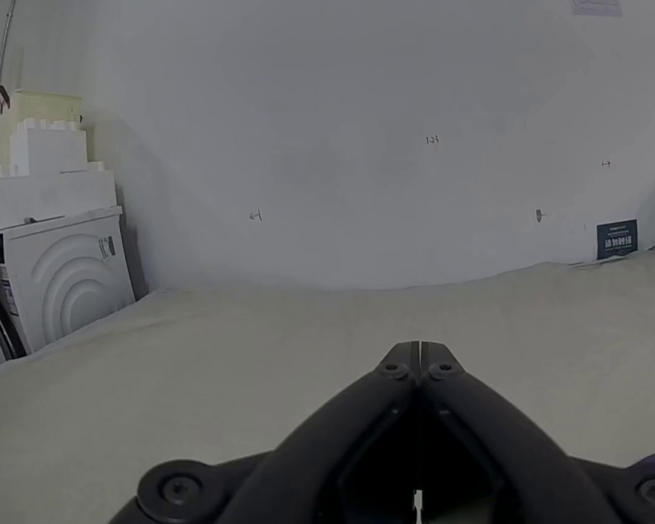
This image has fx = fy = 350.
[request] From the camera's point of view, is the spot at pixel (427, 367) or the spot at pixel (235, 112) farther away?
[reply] The spot at pixel (235, 112) is further away.
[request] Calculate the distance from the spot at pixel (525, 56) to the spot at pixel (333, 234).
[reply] Just about 90.2 cm.
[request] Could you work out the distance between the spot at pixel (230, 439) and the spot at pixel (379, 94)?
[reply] They're about 102.6 cm apart.
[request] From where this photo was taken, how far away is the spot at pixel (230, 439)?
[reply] Close to 51.1 cm.
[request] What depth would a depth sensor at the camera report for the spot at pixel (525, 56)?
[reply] Depth: 86.5 cm.
